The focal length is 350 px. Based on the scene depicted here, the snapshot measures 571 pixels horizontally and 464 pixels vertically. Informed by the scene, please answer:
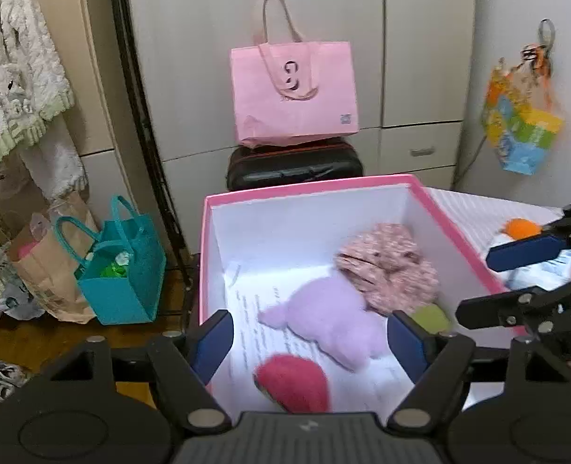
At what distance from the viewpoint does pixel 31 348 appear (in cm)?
101.3

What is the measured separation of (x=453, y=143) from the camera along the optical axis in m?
1.169

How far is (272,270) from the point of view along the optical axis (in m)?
0.375

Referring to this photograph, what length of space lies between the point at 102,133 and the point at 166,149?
0.261 m

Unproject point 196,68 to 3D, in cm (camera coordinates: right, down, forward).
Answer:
(-24.2, -43.4, 84.5)

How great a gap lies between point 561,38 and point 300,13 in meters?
0.697

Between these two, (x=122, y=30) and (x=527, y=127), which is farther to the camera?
(x=527, y=127)

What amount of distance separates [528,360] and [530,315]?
0.069 metres

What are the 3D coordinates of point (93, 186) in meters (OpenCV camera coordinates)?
(-0.675, -0.160, 1.093)

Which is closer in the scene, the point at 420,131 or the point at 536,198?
the point at 536,198

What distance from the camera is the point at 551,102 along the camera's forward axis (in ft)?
2.151

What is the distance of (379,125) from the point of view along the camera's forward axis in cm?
106.4

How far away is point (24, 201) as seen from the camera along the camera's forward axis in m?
1.006

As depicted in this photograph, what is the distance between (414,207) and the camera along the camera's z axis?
32.4cm

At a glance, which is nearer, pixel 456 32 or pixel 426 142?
pixel 456 32

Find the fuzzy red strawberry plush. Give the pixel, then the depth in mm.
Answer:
(294, 387), 239 mm

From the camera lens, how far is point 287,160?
877 millimetres

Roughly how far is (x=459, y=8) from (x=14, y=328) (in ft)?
6.601
